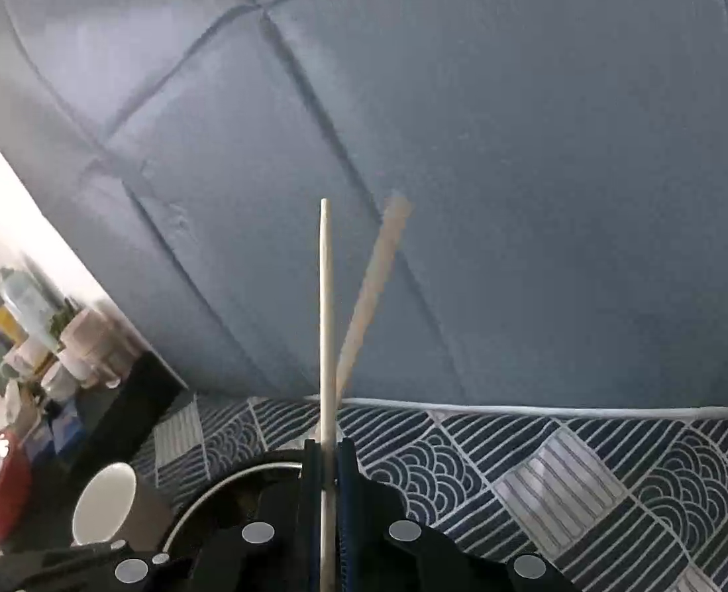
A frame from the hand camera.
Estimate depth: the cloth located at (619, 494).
21.4 cm.
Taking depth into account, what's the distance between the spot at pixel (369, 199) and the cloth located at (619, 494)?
25.1 cm.
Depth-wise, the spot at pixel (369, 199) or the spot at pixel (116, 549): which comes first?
The spot at pixel (116, 549).
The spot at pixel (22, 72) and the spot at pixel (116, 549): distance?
37.6 cm.
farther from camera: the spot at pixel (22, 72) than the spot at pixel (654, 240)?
Yes.
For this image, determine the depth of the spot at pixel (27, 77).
22.3 cm.
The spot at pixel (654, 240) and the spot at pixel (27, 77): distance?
46.1 cm.
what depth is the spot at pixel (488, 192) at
19.3 cm.
